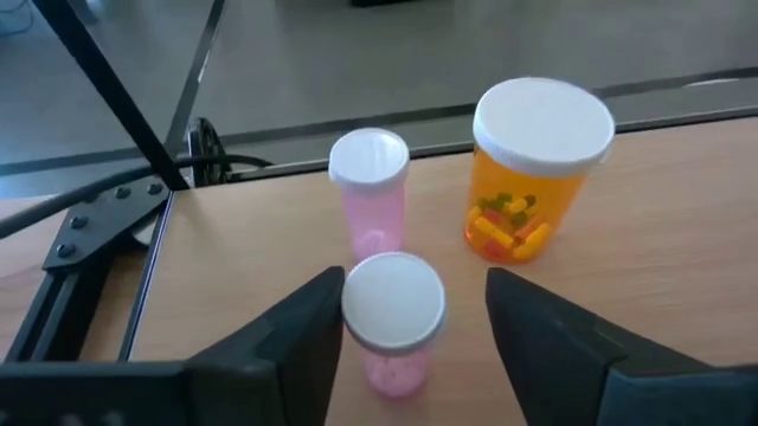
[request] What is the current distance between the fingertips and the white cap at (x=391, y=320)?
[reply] It measures 0.020 m.
